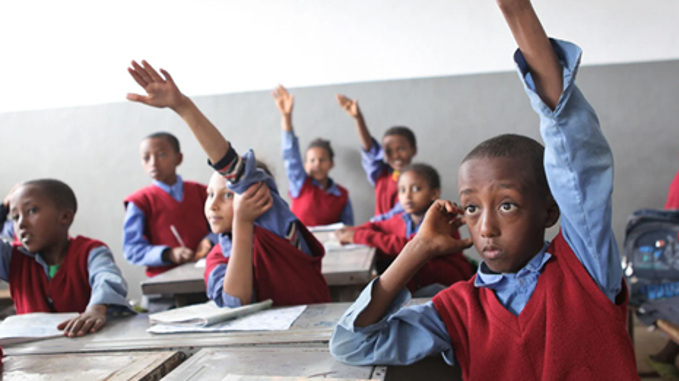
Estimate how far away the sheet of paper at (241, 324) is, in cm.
140.8
